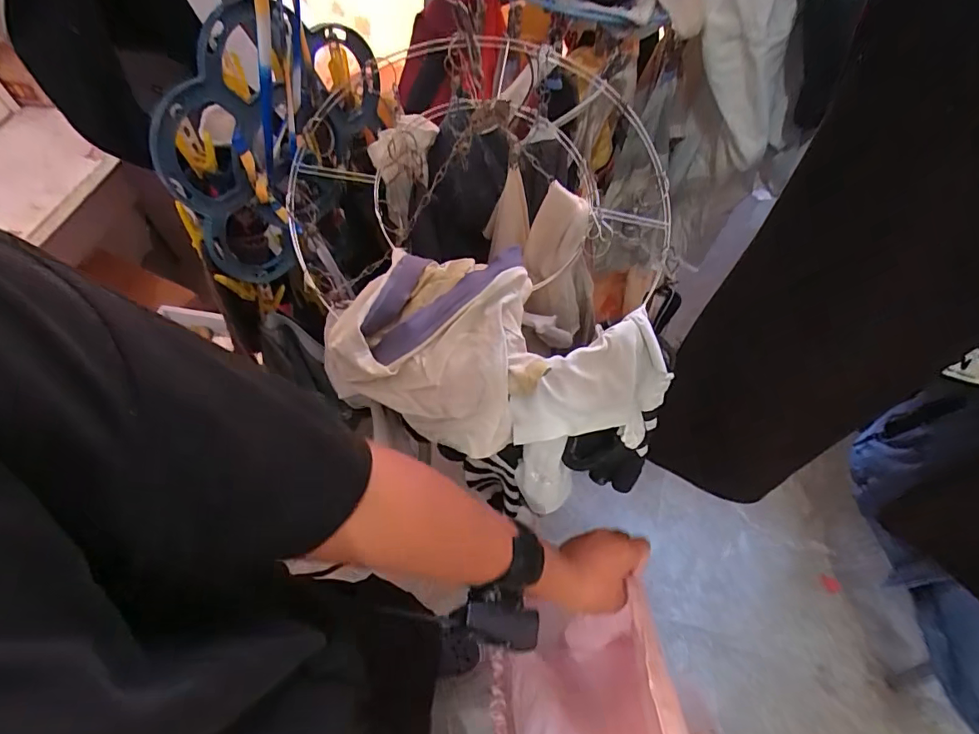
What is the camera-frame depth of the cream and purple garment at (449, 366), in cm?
44.6
